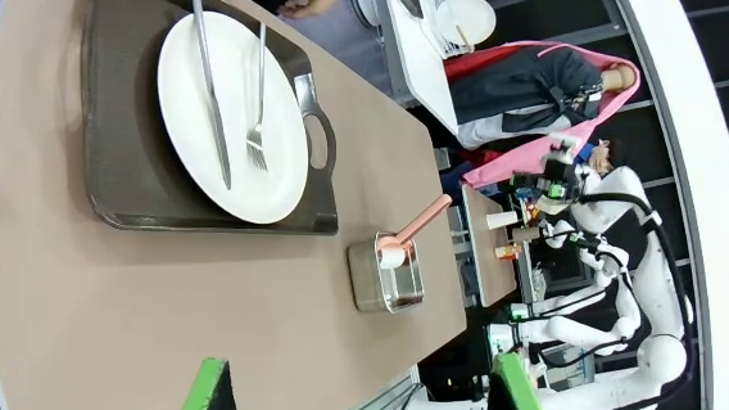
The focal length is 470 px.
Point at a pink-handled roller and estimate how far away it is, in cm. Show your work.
Position in the image: (401, 240)
Edge pixels: (385, 248), (451, 203)
Size in pixels = √((451 − 385)² + (248 − 203)²) = 80 px
Real size ≈ 12.7 cm
Distance from the camera = focal length × real size ÷ size in pixels = 470 × 12.7 ÷ 80 = 74.6 cm
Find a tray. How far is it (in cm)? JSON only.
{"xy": [141, 187], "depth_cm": 38.4}
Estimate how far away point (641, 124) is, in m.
4.132
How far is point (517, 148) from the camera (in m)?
2.077
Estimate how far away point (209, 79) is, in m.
0.461
